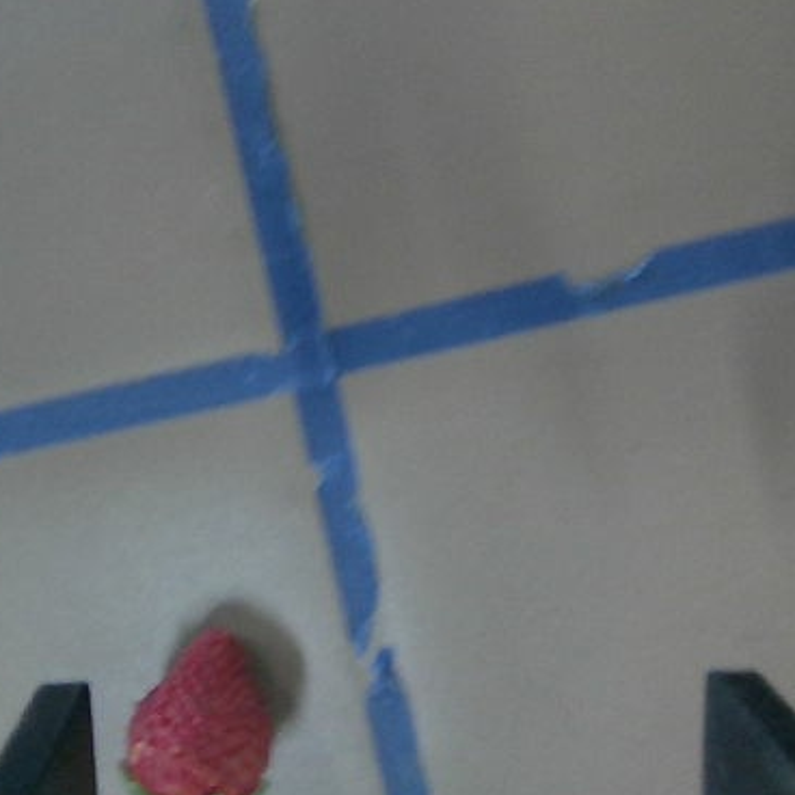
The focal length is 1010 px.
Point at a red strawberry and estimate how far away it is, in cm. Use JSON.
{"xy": [199, 735], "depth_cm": 20.0}
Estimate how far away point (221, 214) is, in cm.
20.5
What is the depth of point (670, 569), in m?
0.204
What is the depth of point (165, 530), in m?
0.217
